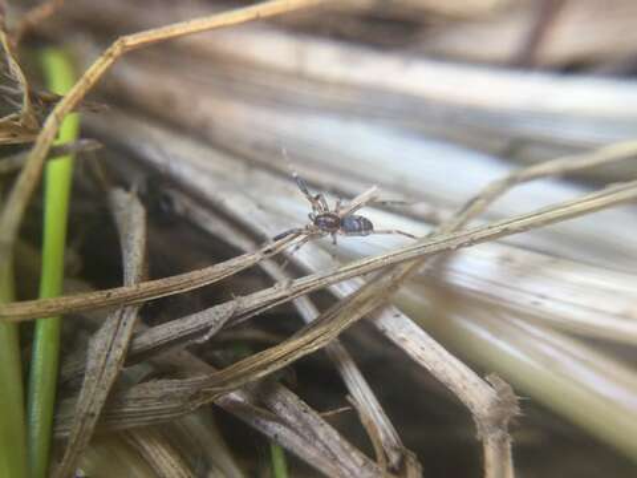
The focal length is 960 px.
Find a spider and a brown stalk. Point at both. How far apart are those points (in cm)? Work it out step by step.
Spider: pixel (336, 217), depth ≈ 5.2 cm
Brown stalk: pixel (309, 316), depth ≈ 4.6 cm
Offset across the image ≈ 0.5 cm
Depth offset = 5.2 - 4.6 = 0.6 cm
Distance = √(offset across the image² + depth offset²) = √(0.5² + 0.6²) = 0.8 cm
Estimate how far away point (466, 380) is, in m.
0.04
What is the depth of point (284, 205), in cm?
5.4
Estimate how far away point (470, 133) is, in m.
0.06
